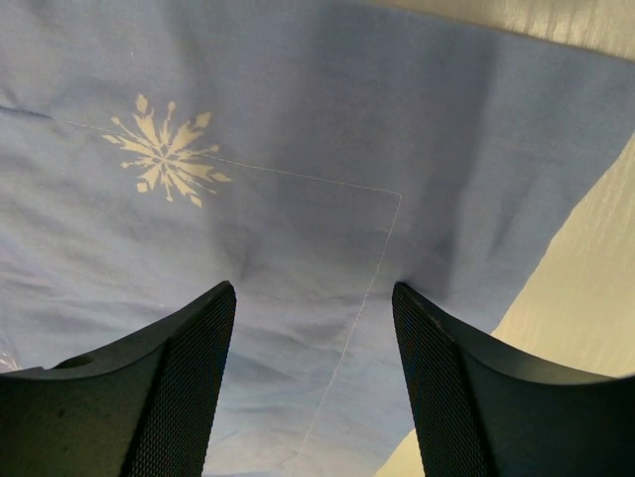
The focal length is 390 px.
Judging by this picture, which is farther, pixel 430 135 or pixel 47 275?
pixel 47 275

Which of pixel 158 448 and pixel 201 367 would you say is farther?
pixel 201 367

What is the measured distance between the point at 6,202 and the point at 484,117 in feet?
0.58

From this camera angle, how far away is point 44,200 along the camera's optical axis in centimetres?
14.9

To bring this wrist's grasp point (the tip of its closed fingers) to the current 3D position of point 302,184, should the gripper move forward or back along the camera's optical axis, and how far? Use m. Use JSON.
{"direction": "back", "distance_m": 0.021}

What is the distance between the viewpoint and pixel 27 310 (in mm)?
190

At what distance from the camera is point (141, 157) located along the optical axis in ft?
0.43

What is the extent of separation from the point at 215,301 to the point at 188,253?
4.3 centimetres

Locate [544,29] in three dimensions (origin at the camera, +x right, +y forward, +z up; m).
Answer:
(0.054, 0.092, 0.050)

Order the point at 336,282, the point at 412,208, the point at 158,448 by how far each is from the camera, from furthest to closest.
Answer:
1. the point at 336,282
2. the point at 412,208
3. the point at 158,448

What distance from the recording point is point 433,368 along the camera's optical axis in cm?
9.5

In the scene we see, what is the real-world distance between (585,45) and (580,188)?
39 millimetres

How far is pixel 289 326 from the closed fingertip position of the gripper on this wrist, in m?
0.03

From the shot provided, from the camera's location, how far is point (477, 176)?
0.381ft

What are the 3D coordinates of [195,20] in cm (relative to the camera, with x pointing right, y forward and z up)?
(-3.3, 10.4, 5.9)

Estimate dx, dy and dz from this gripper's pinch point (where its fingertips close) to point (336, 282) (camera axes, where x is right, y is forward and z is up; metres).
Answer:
(0.010, 0.003, 0.001)

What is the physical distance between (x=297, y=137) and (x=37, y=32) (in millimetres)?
81

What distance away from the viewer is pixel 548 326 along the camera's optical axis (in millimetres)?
148

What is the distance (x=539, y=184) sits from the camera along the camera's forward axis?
0.11 m

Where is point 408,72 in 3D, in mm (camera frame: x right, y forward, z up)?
(24, 102, 44)

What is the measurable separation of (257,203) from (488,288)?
89 millimetres

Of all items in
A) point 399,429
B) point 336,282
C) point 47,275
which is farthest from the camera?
point 399,429

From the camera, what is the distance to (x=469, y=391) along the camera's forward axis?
0.07 metres

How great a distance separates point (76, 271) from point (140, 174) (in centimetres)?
6.5

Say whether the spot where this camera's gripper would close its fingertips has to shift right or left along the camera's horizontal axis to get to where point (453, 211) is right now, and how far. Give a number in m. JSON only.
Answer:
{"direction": "right", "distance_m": 0.046}

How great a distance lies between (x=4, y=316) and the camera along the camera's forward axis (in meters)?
0.20

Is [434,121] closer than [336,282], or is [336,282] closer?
[434,121]
